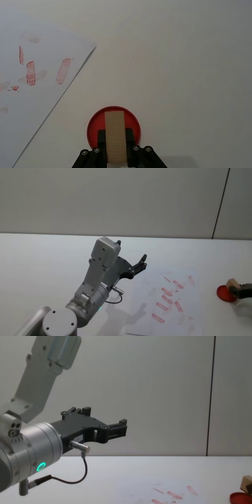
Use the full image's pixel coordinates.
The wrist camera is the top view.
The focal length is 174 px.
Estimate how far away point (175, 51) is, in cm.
25.0
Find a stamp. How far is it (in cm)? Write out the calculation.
Position in the image: (115, 136)
Opposite edges: (106, 138), (126, 137)
Size in pixels = √((126 - 106)² + (138 - 137)²) = 20 px
Real size ≈ 1.7 cm
Depth = focal length · real size / size in pixels = 174 · 1.7 / 20 = 14.8 cm
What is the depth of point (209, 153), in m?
0.194
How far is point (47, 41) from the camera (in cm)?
28.1
